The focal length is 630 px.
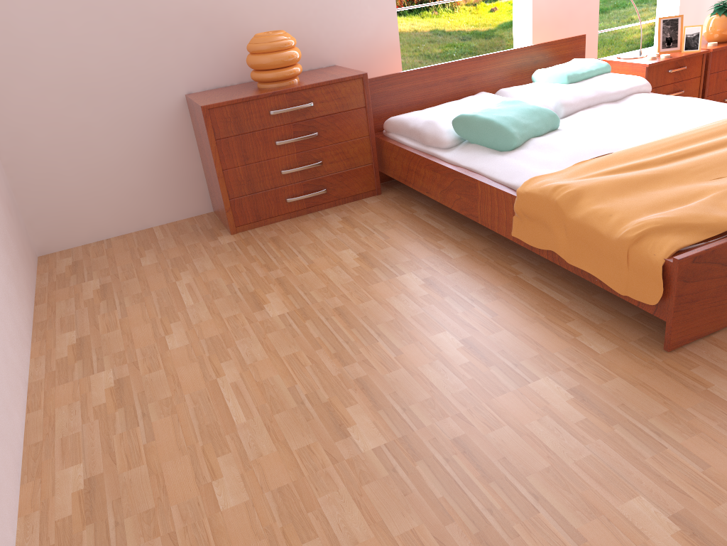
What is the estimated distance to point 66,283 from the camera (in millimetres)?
2774

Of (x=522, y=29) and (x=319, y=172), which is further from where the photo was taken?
(x=522, y=29)

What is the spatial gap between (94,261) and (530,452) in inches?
88.7

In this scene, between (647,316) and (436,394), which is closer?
(436,394)

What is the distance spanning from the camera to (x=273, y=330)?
219 centimetres

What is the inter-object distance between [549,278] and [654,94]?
148 cm

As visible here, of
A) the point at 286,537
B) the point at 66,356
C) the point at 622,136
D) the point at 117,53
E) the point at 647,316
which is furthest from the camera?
the point at 117,53

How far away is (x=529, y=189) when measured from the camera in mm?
2199

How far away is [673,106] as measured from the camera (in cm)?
300

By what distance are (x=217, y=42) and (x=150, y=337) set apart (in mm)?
1600

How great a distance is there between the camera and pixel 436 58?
5.84 metres

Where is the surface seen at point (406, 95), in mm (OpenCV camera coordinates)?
(227, -937, 3332)

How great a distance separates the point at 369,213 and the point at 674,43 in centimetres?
204

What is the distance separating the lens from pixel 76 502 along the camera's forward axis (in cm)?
156

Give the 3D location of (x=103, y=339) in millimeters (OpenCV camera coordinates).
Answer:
(-942, 240, 2280)

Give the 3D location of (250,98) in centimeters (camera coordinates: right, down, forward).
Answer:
(-51, -79, 285)

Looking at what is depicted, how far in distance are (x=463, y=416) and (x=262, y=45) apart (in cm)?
201

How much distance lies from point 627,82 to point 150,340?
2620 mm

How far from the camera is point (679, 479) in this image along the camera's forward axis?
1.39m

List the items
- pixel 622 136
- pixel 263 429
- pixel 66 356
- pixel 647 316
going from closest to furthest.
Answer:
pixel 263 429 → pixel 647 316 → pixel 66 356 → pixel 622 136

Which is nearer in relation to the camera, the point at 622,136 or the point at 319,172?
the point at 622,136

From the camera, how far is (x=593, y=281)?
2015 millimetres

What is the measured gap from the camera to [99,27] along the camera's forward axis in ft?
9.39
